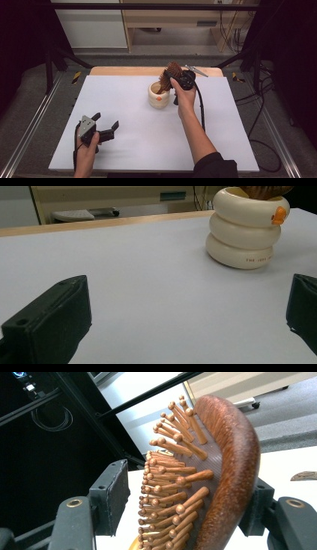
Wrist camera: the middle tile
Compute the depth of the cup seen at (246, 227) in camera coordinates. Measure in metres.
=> 0.277
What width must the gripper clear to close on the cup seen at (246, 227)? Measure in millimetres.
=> 98
